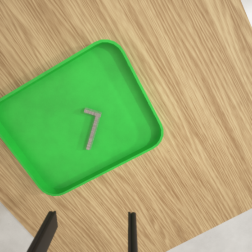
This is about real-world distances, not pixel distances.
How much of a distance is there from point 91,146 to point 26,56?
126mm

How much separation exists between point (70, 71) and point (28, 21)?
0.067 metres

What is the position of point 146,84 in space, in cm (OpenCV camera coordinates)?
(2.4, -4.8, 22.8)

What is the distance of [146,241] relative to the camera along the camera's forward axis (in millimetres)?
287

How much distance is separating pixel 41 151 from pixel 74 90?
8.9cm

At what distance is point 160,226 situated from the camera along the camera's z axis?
11.04 inches

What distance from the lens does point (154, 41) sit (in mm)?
216

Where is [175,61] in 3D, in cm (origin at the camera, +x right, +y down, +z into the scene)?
(5.7, -7.3, 22.2)

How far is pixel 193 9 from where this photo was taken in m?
0.209

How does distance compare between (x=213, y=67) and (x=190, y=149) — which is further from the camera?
(x=190, y=149)

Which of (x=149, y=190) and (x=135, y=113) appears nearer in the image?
(x=135, y=113)

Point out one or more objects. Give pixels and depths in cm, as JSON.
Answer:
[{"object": "tray", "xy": [63, 127], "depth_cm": 23.7}, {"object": "hex key", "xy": [93, 127], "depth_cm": 23.1}]

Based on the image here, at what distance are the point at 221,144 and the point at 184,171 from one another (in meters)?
0.058

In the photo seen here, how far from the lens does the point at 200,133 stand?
0.803 feet

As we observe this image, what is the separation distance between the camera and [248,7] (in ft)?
0.691

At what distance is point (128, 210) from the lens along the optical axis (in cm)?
27.3

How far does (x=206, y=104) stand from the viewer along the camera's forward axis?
0.235m

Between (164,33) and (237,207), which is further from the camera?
(237,207)
